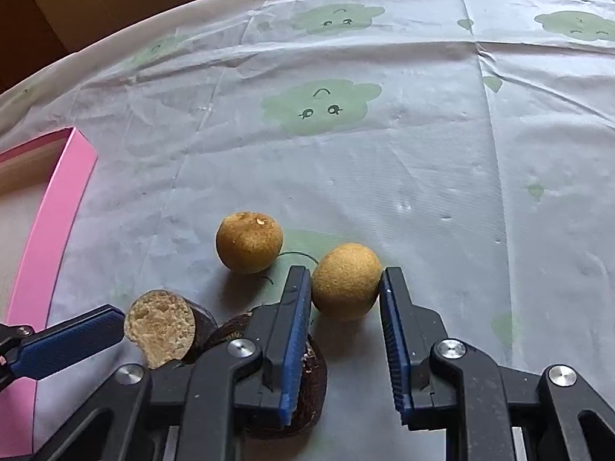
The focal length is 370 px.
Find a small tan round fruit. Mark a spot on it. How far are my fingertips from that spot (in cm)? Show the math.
Where the fingertips would meet: pixel (346, 282), depth ≈ 12.9 cm
Small tan round fruit: pixel (247, 239), depth ≈ 13.7 cm
Forward = object depth - fingertip depth = 13.7 - 12.9 = 0.8 cm
Right of the fingertips ≈ -3.8 cm
Down from the fingertips ≈ -1.4 cm
Total distance = √(forward² + right² + down²) = √(0.8² + (-3.8)² + (-1.4)²) = 4.1 cm
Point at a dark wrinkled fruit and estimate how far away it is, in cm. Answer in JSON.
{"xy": [307, 413], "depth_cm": 9.8}
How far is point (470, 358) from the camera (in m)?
0.073
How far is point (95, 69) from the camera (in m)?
0.298
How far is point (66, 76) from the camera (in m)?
0.301
